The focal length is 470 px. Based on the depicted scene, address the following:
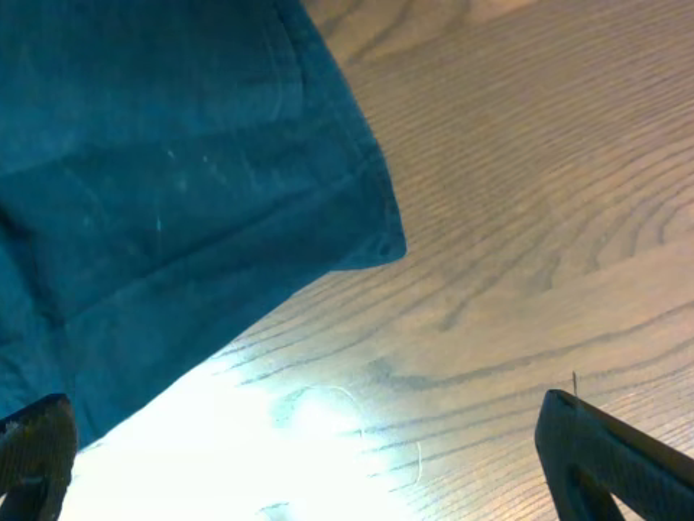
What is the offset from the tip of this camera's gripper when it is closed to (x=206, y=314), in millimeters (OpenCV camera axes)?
(-79, 0, 194)

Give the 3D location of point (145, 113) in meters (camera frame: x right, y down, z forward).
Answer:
(-0.117, -0.086, 0.262)

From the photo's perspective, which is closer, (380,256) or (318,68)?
(318,68)

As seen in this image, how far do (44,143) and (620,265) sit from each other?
380 mm

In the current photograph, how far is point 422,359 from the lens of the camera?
1.055ft

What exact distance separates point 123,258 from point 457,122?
0.736 feet

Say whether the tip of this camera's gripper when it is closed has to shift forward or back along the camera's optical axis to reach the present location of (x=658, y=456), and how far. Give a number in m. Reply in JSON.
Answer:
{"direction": "back", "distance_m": 0.022}

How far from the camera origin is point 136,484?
29.5 cm

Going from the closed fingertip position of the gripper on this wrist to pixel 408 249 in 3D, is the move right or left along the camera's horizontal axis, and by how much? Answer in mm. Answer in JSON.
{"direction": "right", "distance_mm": 48}

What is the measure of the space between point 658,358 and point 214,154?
341mm

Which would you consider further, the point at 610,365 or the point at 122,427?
the point at 610,365

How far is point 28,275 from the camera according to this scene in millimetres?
264

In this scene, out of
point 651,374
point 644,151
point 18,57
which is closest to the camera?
point 18,57

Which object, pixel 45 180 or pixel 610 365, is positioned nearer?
pixel 45 180

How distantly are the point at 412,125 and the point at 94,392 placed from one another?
0.857ft

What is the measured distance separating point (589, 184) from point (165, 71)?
0.916 ft

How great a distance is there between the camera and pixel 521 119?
312 millimetres

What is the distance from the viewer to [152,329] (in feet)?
0.93

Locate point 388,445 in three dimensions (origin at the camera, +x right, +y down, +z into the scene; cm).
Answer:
(2.7, 12.6, 32.5)

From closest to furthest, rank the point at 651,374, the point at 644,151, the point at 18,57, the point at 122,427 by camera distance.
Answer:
the point at 18,57
the point at 122,427
the point at 644,151
the point at 651,374

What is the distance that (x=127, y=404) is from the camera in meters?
0.29

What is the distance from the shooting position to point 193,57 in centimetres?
26.2

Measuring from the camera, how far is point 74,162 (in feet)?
0.86

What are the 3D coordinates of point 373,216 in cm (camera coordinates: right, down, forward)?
(1.6, -2.8, 30.1)

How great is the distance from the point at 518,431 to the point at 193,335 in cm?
23.6

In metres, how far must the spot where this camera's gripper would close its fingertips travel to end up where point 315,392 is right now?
0.22

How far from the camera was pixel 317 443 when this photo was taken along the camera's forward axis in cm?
31.5
